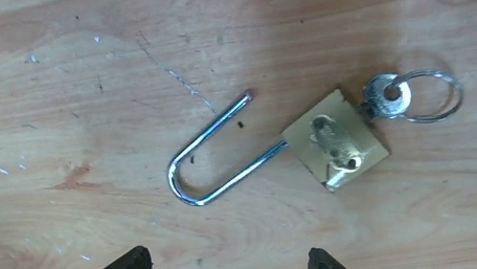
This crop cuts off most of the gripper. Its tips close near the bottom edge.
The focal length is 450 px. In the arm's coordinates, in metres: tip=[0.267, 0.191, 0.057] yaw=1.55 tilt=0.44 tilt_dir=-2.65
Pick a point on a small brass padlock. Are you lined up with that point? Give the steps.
Small brass padlock: at (331, 138)
Going straight down, the gripper lands at: (256, 202)
Offset right in the image ≈ 0.028 m
Offset up in the image ≈ 0.035 m
Image right, in the arm's axes = (cos(yaw), sin(yaw)) = (cos(1.55), sin(1.55)) = (0.021, 1.000)
Image up, in the arm's axes = (-sin(yaw), cos(yaw)) = (-1.000, 0.021)
Move = offset right × image right + offset up × image up = 0.028 × (0.021, 1.000) + 0.035 × (-1.000, 0.021) = (-0.034, 0.029) m
Target = tip + move = (0.267, 0.191) + (-0.034, 0.029) = (0.233, 0.220) m
Length of the move = √((-0.034)² + 0.029²) = 0.045 m
Lined up (within 0.02 m)? 0.045 ≥ 0.02, so no
